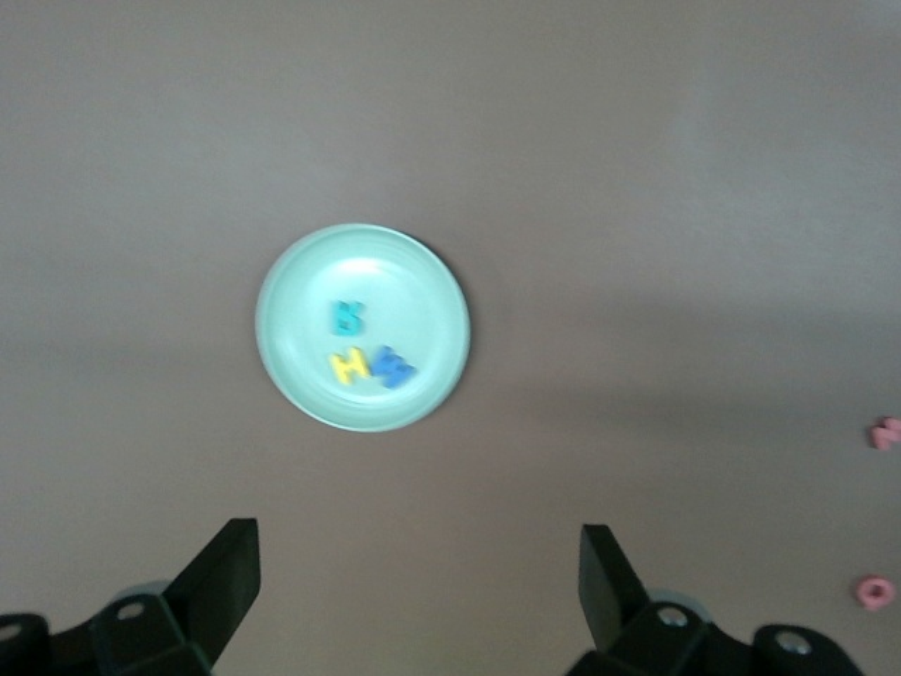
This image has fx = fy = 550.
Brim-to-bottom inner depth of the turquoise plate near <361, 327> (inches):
0.8
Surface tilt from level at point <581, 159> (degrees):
0
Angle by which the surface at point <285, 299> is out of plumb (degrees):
62
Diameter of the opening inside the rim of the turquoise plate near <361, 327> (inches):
7.5
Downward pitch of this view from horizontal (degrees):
80
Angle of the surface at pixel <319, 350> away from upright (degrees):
89
